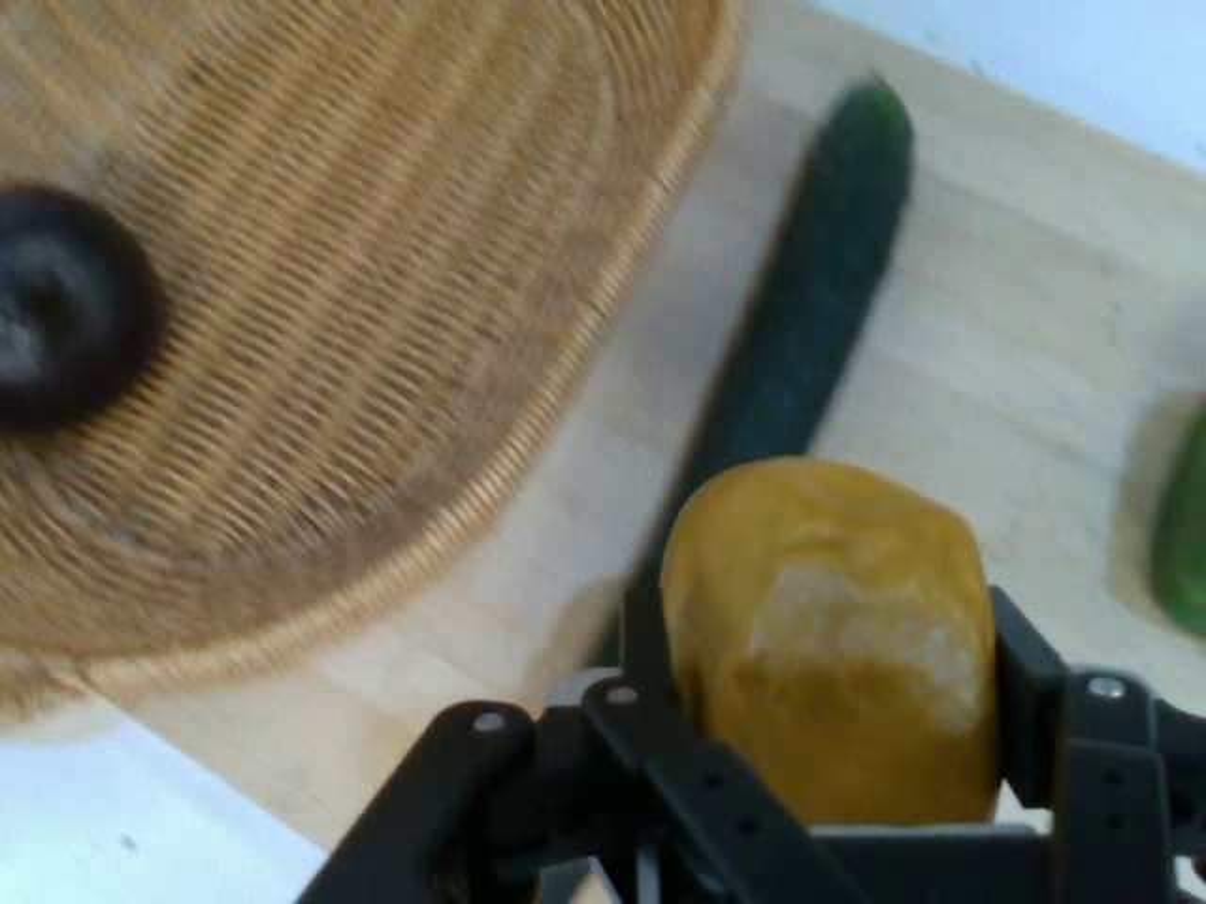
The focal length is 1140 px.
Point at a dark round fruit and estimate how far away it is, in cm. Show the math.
Pixel: (81, 306)
Edge pixels: (81, 198), (81, 420)
Size in pixels = 420 - 198 = 222 px
Actual size ~ 7.1 cm
Distance = focal length * actual size / size in pixels = 1140 * 7.1 / 222 = 36.5 cm
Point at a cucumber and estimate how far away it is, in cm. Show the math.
Pixel: (831, 255)
Edge pixels: (741, 328), (841, 369)
Size in pixels = sqrt((841 - 741)**2 + (369 - 328)**2) = 108 px
Actual size ~ 3.5 cm
Distance = focal length * actual size / size in pixels = 1140 * 3.5 / 108 = 36.9 cm
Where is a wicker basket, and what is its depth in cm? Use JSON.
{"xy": [396, 206], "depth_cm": 40.8}
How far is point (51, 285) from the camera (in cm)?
35.0
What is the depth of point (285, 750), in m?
0.358
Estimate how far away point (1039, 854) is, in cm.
10.7
